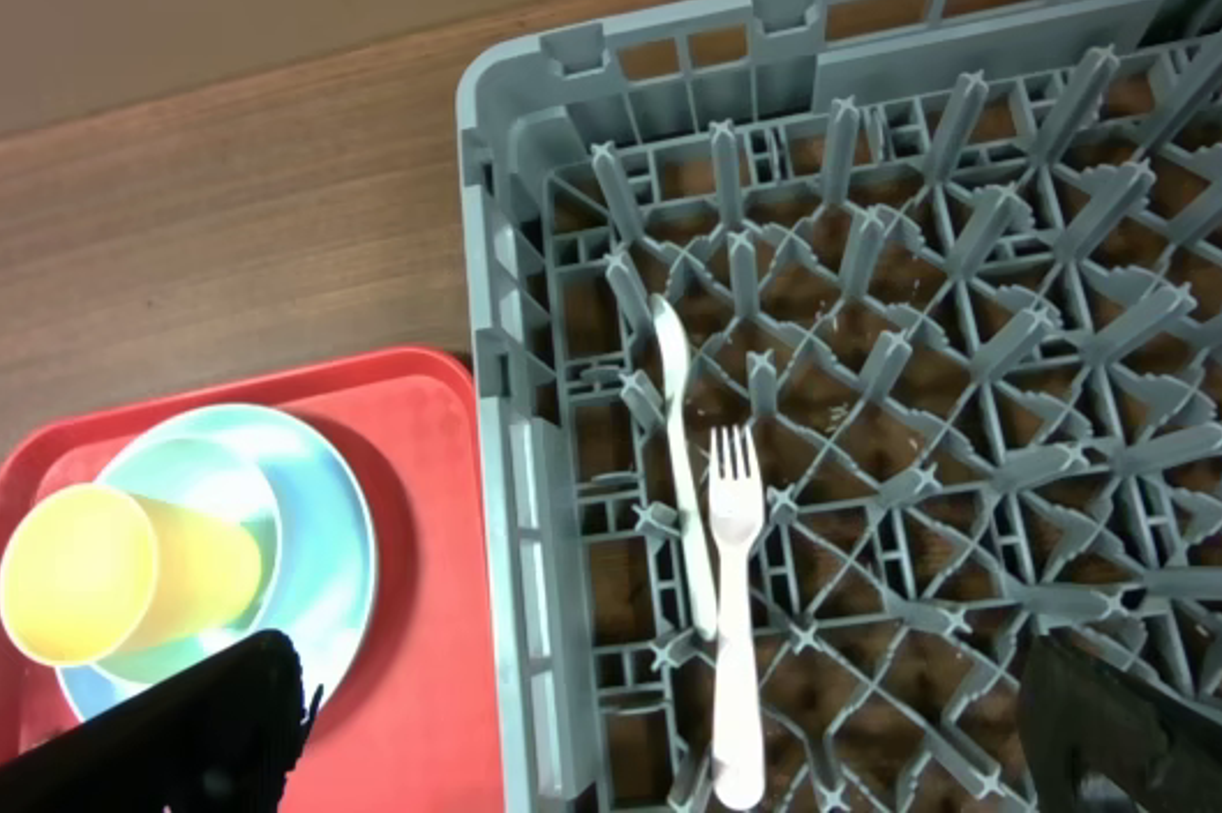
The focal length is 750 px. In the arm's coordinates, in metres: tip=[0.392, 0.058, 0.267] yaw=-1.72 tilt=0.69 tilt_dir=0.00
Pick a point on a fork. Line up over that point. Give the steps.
Fork: pixel (731, 606)
Where the gripper would land: (728, 613)
Offset right in the picture ≈ 0.002 m
Offset up in the picture ≈ 0.003 m
Picture right, in the arm's axes = (cos(yaw), sin(yaw)) = (cos(-1.72), sin(-1.72)) = (-0.149, -0.989)
Picture up, in the arm's axes = (-sin(yaw), cos(yaw)) = (0.989, -0.149)
Move = offset right * picture right + offset up * picture up = 0.002 * (-0.149, -0.989) + 0.003 * (0.989, -0.149) = (0.003, -0.002) m
Goal = tip + move = (0.392, 0.058) + (0.003, -0.002) = (0.395, 0.056) m
Distance to move = sqrt(0.003^2 + (-0.002)^2) = 0.004 m
Lined up before the move (within 0.02 m)? 0.004 < 0.02, so yes
